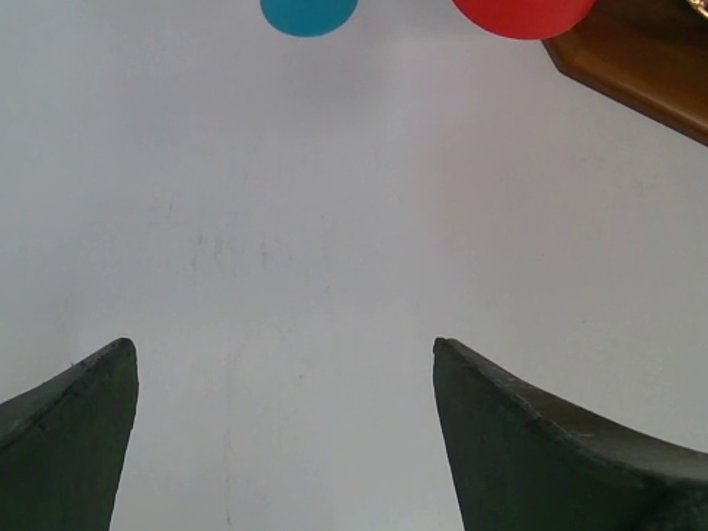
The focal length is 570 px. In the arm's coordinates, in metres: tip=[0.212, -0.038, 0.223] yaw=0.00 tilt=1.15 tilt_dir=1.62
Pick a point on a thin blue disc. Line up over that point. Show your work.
Thin blue disc: pixel (309, 0)
Spot straight below the gripper: (327, 403)
Offset right in the image ~ -0.006 m
Offset up in the image ~ 0.297 m
Image right, in the arm's axes = (cos(yaw), sin(yaw)) = (cos(0.00), sin(0.00)) = (1.000, 0.000)
Image up, in the arm's axes = (-sin(yaw), cos(yaw)) = (0.000, 1.000)
Move = offset right * image right + offset up * image up = -0.006 * (1.000, 0.000) + 0.297 * (0.000, 1.000) = (-0.006, 0.297) m
Goal = tip + move = (0.212, -0.038) + (-0.006, 0.297) = (0.206, 0.259) m
Length of the move = sqrt((-0.006)**2 + 0.297**2) = 0.297 m
Lined up to begin with (within 0.02 m)? 0.297 >= 0.02, so no
